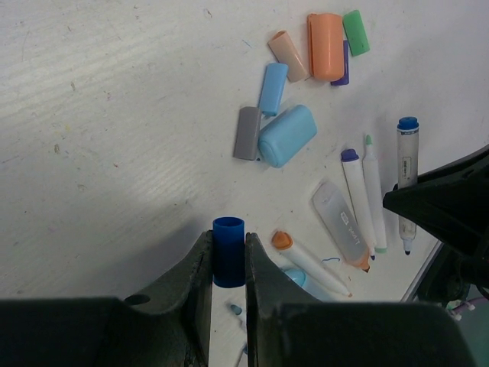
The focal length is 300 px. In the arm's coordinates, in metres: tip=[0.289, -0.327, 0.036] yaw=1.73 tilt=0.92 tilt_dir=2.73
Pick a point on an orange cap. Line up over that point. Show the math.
Orange cap: at (283, 241)
Going straight down, the gripper lands at: (206, 224)
Offset right in the image ≈ 0.053 m
Offset up in the image ≈ -0.018 m
Image right, in the arm's axes = (cos(yaw), sin(yaw)) = (cos(1.73), sin(1.73)) = (-0.159, 0.987)
Image up, in the arm's axes = (-sin(yaw), cos(yaw)) = (-0.987, -0.159)
Move = offset right × image right + offset up × image up = 0.053 × (-0.159, 0.987) + (-0.018) × (-0.987, -0.159) = (0.009, 0.055) m
Goal = tip + move = (0.289, -0.327) + (0.009, 0.055) = (0.298, -0.272) m
Length of the move = √(0.009² + 0.055²) = 0.056 m
Lined up before moving (within 0.02 m)? 0.056 ≥ 0.02, so no
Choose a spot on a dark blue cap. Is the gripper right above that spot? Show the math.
Dark blue cap: at (406, 122)
Going straight down, the gripper lands at: (206, 224)
Offset right in the image ≈ 0.158 m
Offset up in the image ≈ 0.066 m
Image right, in the arm's axes = (cos(yaw), sin(yaw)) = (cos(1.73), sin(1.73)) = (-0.159, 0.987)
Image up, in the arm's axes = (-sin(yaw), cos(yaw)) = (-0.987, -0.159)
Move = offset right × image right + offset up × image up = 0.158 × (-0.159, 0.987) + 0.066 × (-0.987, -0.159) = (-0.090, 0.145) m
Goal = tip + move = (0.289, -0.327) + (-0.090, 0.145) = (0.199, -0.182) m
Length of the move = √((-0.090)² + 0.145²) = 0.171 m
Lined up (within 0.02 m)? 0.171 ≥ 0.02, so no
